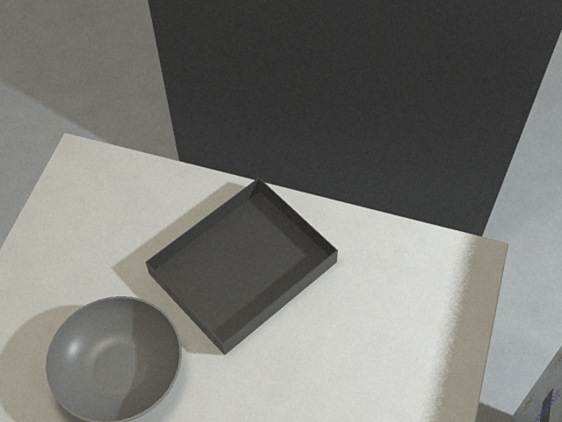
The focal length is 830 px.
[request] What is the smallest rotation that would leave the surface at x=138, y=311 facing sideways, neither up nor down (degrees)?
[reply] 35
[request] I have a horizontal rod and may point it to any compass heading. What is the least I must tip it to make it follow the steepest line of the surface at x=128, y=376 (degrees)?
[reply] 0
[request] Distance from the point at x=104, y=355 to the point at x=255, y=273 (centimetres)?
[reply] 23
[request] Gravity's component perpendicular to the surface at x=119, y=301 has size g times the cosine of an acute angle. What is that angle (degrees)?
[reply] 68
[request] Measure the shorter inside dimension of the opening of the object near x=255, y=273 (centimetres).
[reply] 16
